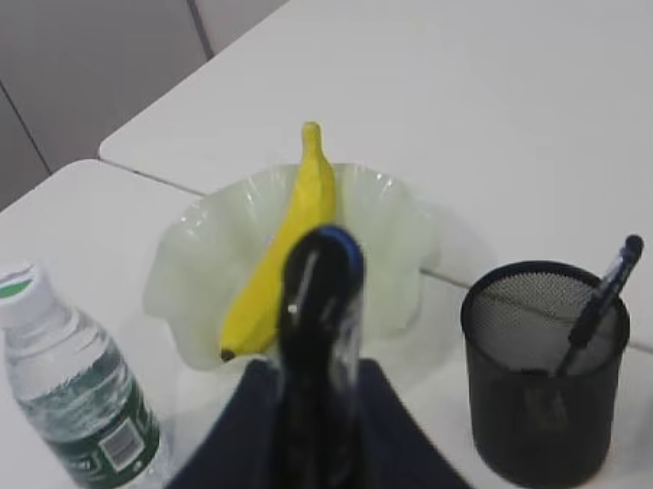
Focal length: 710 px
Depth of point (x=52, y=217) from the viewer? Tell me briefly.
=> Approximately 71.4 cm.
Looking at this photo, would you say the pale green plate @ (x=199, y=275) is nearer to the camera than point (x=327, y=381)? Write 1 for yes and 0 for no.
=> 0
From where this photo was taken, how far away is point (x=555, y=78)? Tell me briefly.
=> Its depth is about 73.2 cm.
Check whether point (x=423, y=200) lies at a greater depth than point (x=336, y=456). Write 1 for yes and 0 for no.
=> 1
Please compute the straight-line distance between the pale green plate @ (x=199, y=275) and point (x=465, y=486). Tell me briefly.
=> That's roughly 49.9 cm.
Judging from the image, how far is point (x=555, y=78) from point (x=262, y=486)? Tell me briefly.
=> They're about 72.1 cm apart.
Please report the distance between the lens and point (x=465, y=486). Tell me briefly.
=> I'd estimate 8.1 cm.
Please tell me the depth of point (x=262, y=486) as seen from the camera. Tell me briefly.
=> Depth: 8.1 cm.
